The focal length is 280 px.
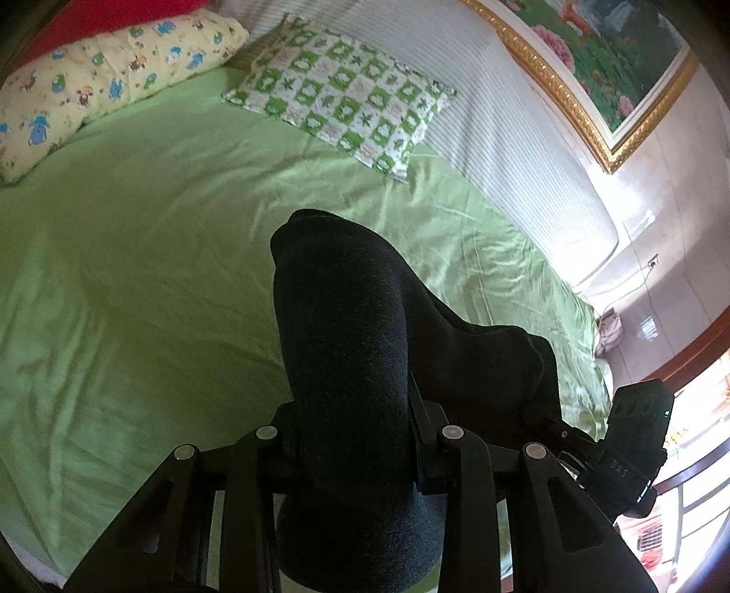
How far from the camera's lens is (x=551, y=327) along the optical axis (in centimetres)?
51.1

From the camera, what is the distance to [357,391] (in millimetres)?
90

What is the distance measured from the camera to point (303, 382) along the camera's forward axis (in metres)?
0.096

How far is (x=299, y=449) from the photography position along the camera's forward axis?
83 millimetres

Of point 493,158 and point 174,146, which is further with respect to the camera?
point 493,158

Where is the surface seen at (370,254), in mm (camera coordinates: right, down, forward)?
(5, -23, 123)

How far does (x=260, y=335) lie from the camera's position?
0.663 feet

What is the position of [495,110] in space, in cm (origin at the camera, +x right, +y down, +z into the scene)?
(28.4, -40.6, 42.6)

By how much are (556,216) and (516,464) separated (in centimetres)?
80.4

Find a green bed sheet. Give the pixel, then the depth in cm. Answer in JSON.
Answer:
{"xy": [137, 274], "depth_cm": 16.3}

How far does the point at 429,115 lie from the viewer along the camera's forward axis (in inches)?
16.48

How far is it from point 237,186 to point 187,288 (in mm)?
139

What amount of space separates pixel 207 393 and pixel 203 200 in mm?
183

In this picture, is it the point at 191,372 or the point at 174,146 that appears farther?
the point at 174,146

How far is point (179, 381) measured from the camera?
150mm

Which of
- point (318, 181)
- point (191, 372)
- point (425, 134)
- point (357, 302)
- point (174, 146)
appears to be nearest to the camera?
point (357, 302)

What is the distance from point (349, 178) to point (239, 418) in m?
0.359

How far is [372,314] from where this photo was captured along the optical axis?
108 millimetres

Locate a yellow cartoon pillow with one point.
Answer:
[91, 91]

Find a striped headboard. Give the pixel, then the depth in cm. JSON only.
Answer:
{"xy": [502, 114], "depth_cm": 43.2}

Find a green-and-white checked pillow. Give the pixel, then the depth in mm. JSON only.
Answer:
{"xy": [338, 96], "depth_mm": 359}
